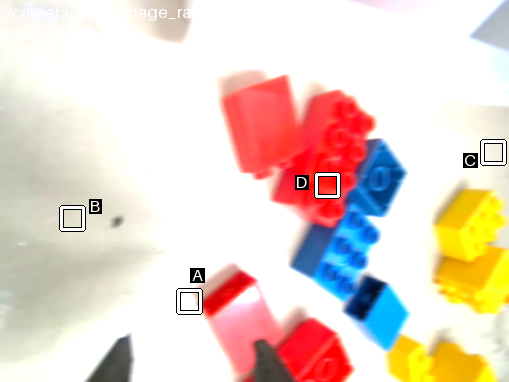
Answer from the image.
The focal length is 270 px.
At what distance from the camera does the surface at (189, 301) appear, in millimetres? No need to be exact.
137

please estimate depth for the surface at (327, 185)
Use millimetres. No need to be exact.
161

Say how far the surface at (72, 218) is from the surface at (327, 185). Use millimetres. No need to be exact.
131

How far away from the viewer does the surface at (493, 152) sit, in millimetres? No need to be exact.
304

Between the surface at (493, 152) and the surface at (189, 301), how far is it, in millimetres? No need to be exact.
310

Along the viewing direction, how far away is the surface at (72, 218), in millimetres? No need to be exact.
102

